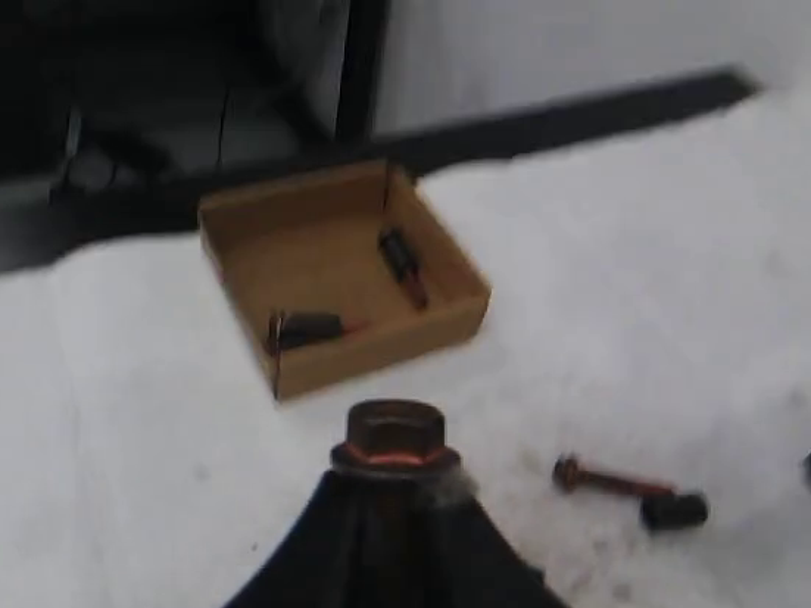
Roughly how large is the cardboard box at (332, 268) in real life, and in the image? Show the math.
Physical size ≈ 15.9 cm
Opposite edges: (235, 301), (446, 232)
Size in the image = √((446 − 235)² + (301 − 232)²) = 222 px
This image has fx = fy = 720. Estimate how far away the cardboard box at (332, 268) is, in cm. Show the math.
Distance from the camera = focal length × physical size / size in the image = 720 × 15.9 / 222 = 51.6 cm
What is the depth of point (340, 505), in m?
0.101
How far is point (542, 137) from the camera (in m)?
0.705
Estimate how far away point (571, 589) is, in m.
0.395
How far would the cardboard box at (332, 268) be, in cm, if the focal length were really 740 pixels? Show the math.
Distance from the camera = focal length × physical size / size in the image = 740 × 15.9 / 222 = 53.0 cm
